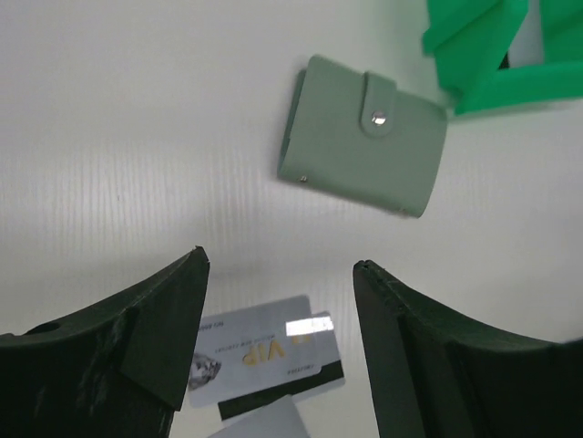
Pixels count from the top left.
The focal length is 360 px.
[request] To slip past the bright green bin located at column 470, row 36 without contact, should the gripper travel along the right or left part of the frame?
[reply] left
[request] If something struck the bright green bin located at column 470, row 36 on its right as seen in the photo, would the bright green bin located at column 470, row 36 move toward the edge or the middle of the frame?
[reply] the middle
